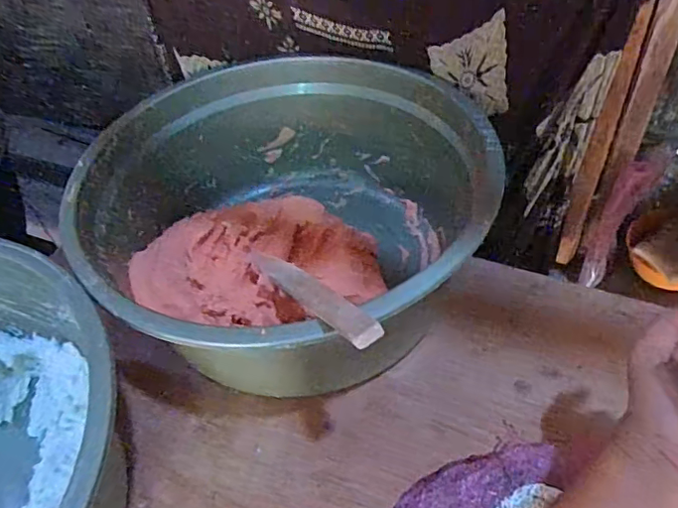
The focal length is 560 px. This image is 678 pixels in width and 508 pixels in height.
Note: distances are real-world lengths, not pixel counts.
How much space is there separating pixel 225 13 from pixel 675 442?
614mm

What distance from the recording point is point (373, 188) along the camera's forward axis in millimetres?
757

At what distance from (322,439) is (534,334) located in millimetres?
249

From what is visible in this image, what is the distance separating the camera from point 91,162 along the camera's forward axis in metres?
0.586

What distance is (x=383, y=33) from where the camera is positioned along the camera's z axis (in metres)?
0.639

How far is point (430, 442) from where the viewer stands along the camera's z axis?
0.523 metres

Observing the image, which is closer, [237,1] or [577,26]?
[577,26]

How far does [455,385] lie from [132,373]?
0.330m

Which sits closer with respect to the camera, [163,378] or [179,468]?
[179,468]

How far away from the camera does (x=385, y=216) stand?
719 mm

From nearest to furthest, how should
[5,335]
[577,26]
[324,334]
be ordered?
[324,334], [577,26], [5,335]

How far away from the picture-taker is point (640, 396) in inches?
14.75

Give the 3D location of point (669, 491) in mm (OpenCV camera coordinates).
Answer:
(209, 150, 352)

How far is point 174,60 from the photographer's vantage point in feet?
2.274

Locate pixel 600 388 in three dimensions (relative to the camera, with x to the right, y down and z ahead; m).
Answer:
(0.250, 0.129, 0.534)

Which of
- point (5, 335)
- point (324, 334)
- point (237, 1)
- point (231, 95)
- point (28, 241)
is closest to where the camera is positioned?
point (324, 334)

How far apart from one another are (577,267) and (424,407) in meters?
0.316

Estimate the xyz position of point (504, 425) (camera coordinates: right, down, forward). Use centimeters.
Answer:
(15.7, 16.2, 52.8)

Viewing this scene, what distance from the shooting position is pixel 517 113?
22.95 inches

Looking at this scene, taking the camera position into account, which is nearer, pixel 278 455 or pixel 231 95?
pixel 278 455

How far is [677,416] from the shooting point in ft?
1.187

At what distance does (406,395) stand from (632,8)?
39.5cm

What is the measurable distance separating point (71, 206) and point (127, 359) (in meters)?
0.166
